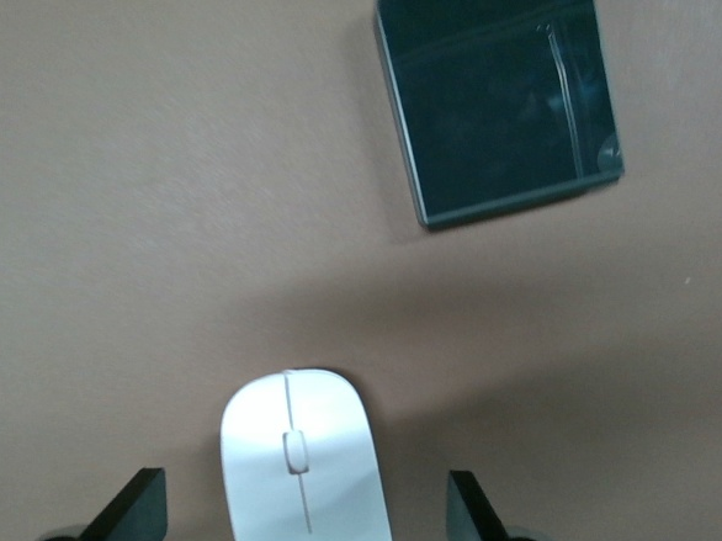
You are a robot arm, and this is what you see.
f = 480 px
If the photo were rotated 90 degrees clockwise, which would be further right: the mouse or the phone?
the phone
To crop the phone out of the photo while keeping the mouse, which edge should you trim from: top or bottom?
top
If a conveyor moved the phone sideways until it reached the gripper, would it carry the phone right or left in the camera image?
left
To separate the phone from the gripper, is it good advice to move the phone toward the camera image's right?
yes
